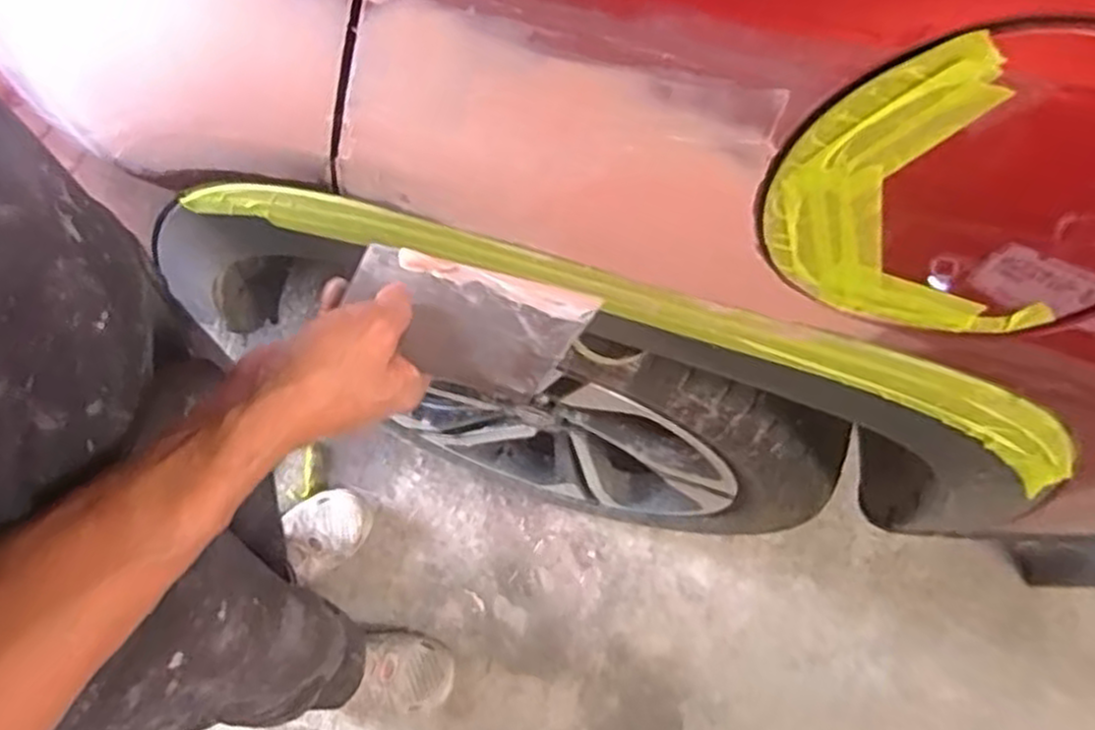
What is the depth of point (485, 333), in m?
0.425
